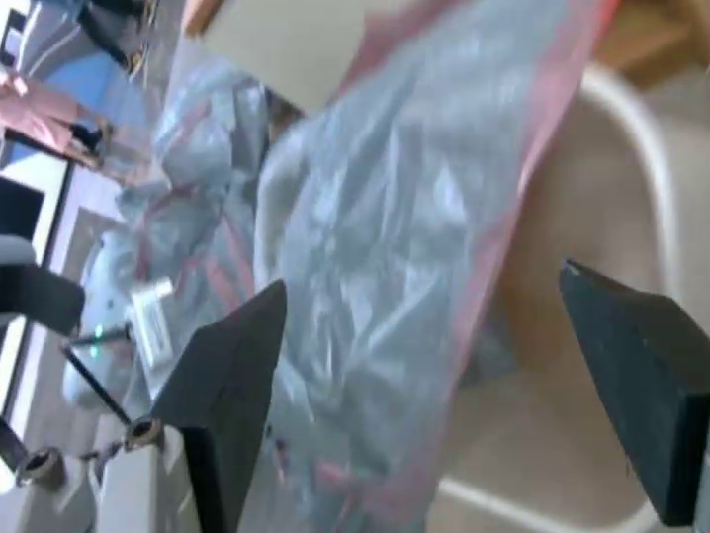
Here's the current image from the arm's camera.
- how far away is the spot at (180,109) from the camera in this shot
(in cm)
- 103.3 centimeters
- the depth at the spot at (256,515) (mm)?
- 1028 millimeters
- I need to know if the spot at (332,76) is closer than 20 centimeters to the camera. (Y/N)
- N
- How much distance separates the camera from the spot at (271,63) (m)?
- 0.548 meters
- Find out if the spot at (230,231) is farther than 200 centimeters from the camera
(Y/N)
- N
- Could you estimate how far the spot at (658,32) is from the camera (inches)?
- 19.7 inches
